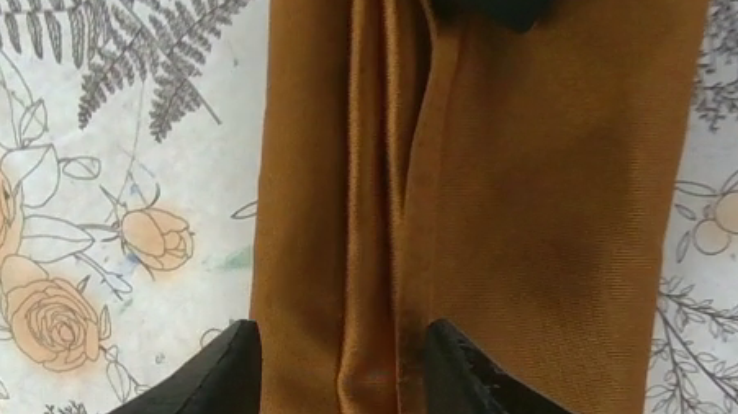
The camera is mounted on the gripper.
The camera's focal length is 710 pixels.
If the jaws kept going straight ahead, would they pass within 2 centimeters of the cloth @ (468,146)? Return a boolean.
False

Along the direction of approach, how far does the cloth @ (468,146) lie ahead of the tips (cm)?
4 centimeters.

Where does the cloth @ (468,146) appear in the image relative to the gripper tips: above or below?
Above.

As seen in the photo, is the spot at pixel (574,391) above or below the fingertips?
Below.

